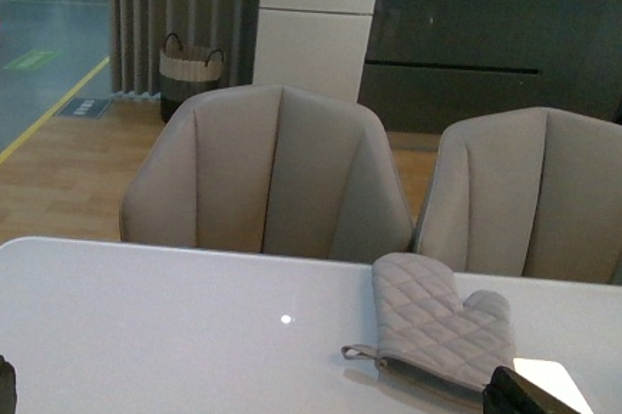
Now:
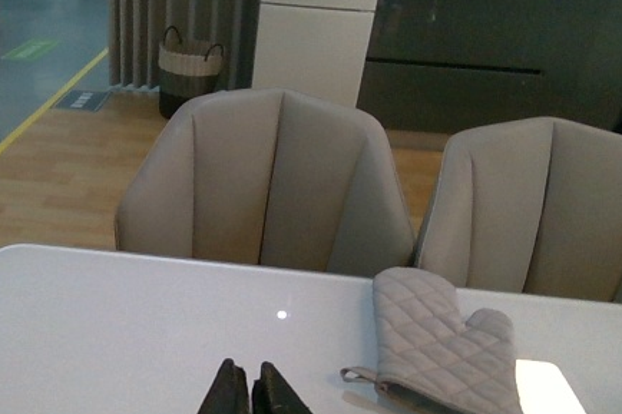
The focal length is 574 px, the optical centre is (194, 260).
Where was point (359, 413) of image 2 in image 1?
[360, 388]
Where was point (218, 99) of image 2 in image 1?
[218, 96]
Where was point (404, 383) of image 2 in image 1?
[404, 358]
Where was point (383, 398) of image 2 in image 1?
[383, 375]
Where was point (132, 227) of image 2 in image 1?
[136, 223]
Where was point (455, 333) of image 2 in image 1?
[452, 312]
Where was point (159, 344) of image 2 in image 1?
[165, 328]
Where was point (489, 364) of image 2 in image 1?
[486, 341]
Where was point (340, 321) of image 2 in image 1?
[341, 304]
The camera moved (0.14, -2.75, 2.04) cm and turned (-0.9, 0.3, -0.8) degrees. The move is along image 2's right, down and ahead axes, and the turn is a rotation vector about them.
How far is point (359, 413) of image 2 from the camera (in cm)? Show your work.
Same point in image 1: (360, 388)
Lens distortion: small
Without the rotation = (360, 388) rotated by (0.9, -0.3, 0.8) degrees = (354, 381)
Shift in y = 381 - 413 = -32 px
Pixels from centre = 381 - 260 = 121 px
Depth = (focal length · move down - pixels from centre · move ahead) / shift = (574 · (-2.75) - 121 · 2.04) / (-32) = (-1578.5 - 246.84) / (-32) = -1825.34 / (-32) = 57.0 cm
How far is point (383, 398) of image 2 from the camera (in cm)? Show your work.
Same point in image 1: (383, 375)
Lens distortion: small
Without the rotation = (383, 375) rotated by (0.9, -0.3, 0.8) degrees = (378, 368)
Shift in y = 368 - 398 = -30 px
Pixels from centre = 368 - 260 = 108 px
Depth = (focal length · move down - pixels from centre · move ahead) / shift = (574 · (-2.75) - 108 · 2.04) / (-30) = (-1578.5 - 220.32) / (-30) = -1798.82 / (-30) = 60.0 cm
